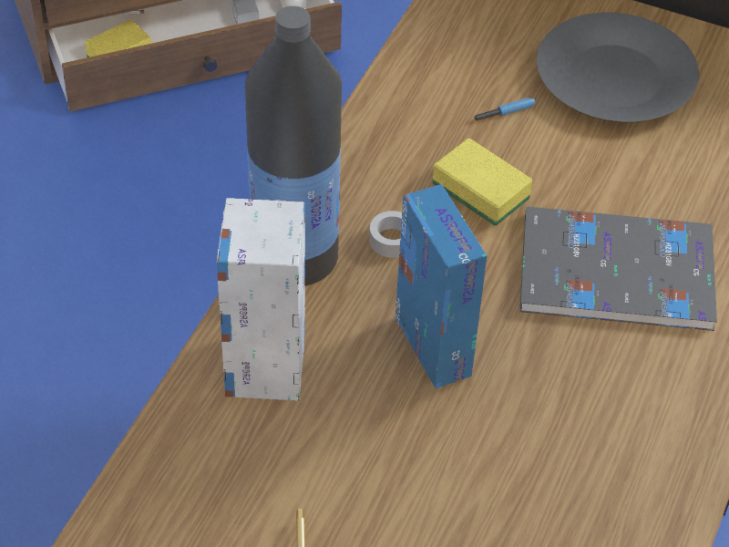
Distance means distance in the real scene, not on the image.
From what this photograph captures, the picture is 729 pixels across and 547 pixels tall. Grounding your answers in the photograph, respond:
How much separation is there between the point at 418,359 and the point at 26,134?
67.54 inches

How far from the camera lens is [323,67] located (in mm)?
1432

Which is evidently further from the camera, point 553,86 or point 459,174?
point 553,86

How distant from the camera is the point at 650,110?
69.59 inches

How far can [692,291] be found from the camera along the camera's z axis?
5.241 feet

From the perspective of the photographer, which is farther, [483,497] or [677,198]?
[677,198]

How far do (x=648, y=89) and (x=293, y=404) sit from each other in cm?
58.3

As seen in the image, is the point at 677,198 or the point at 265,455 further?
the point at 677,198

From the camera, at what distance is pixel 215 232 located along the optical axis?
2.928 metres

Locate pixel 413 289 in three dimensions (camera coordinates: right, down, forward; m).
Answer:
(0.045, 0.015, 1.503)

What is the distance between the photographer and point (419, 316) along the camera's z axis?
1.509 meters

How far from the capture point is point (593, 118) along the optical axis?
69.91 inches

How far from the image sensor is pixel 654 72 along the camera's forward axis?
5.978 ft

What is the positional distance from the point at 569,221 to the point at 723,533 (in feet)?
3.481

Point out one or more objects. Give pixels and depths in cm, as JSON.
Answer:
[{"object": "plug", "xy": [508, 108], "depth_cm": 176.9}, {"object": "bottle", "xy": [297, 134], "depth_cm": 144.6}]

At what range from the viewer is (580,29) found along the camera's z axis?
1.852 m

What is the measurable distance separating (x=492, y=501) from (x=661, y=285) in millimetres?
305

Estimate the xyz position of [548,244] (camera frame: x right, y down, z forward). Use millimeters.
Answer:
(186, -29, 1633)
